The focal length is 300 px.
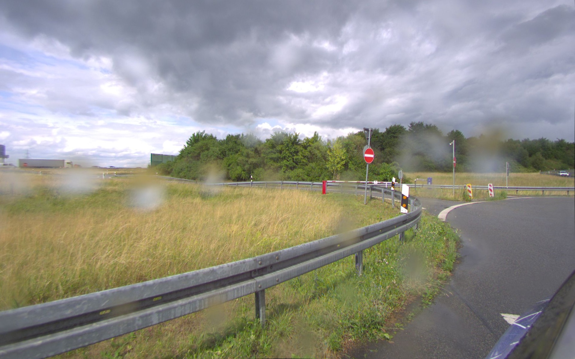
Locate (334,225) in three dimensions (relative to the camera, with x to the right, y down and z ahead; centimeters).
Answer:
(157, 145, 915)

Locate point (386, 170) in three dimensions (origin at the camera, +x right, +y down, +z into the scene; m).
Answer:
(15.30, -0.78, 44.20)

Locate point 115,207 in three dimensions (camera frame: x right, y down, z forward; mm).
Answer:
(-9944, 1811, 17585)

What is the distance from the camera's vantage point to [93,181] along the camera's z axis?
96.9 feet

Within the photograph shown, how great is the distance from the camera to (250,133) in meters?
56.7

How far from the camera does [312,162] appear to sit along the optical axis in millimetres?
46650

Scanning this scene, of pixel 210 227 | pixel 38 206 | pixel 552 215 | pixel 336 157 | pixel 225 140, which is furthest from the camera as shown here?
pixel 225 140

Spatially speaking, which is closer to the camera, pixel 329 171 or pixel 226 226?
pixel 226 226

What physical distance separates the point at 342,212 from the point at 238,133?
5419cm

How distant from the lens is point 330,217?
10151mm

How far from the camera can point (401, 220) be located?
572 cm

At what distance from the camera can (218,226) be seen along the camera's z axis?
9161 mm

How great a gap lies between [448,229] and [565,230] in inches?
137

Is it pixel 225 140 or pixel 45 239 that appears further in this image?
pixel 225 140

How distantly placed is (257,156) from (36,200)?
118 ft

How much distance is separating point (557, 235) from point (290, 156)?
4214 cm

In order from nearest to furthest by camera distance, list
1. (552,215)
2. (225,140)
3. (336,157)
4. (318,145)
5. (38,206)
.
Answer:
(552,215) < (38,206) < (336,157) < (318,145) < (225,140)

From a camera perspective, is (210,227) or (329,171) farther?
(329,171)

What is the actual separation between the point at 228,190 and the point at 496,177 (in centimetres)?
5748

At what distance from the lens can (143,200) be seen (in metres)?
21.5

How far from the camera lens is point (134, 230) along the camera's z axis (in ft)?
29.8

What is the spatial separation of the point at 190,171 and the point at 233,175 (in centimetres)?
1091

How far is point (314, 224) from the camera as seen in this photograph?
9412mm
